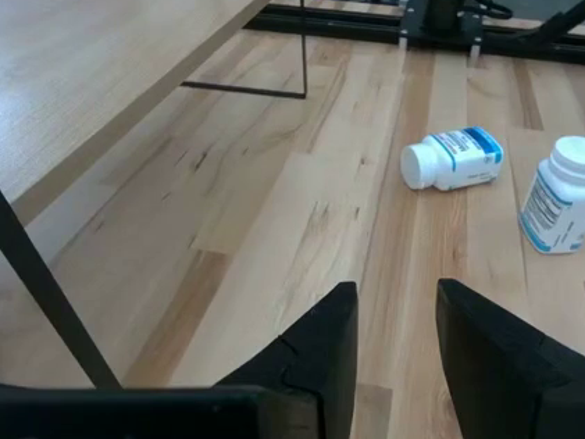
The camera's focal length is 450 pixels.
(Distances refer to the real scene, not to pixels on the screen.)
> Say how far the spot at [421, 60] is from the spot at [102, 50].
I'd say 482 millimeters.
> The spot at [174, 378] — depth?
Around 281 millimeters.
> How far does the camera sit from the spot at [102, 50]?
That's 281 millimeters.
> What is the direct line distance between the spot at [42, 231] and the spot at [285, 111]?
Estimated: 273 millimeters.
